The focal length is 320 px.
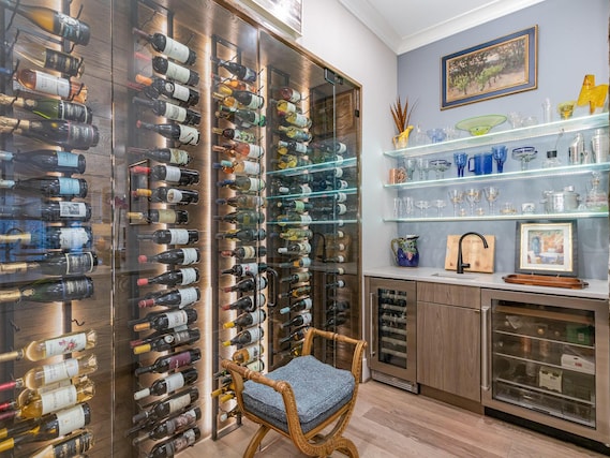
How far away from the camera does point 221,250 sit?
1.76 meters

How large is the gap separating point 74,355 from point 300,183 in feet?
5.21

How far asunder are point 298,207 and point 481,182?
1637 mm

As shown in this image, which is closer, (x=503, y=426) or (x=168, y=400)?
(x=168, y=400)

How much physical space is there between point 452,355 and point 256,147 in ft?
6.36

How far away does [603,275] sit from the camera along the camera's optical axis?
2.28 m

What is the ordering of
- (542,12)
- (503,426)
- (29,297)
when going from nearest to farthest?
(29,297)
(503,426)
(542,12)

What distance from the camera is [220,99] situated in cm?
171

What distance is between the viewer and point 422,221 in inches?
118

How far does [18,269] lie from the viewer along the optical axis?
1021 millimetres

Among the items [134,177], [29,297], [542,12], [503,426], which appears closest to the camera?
[29,297]

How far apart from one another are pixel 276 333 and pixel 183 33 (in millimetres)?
1760

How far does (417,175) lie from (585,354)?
1.73m

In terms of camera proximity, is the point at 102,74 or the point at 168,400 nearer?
the point at 102,74

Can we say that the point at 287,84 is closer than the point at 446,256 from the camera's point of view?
Yes

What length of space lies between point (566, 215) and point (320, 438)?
217cm

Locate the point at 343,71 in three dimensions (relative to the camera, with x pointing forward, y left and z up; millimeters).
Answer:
(2497, -294, 1224)

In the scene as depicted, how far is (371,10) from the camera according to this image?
2641mm

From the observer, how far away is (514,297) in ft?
6.82

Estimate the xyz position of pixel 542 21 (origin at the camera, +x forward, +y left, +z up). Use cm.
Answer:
(252, -180, 158)

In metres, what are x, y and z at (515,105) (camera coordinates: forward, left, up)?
(2.66, -1.69, 0.99)

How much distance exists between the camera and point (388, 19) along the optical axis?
2.82 m

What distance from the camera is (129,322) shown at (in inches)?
53.1
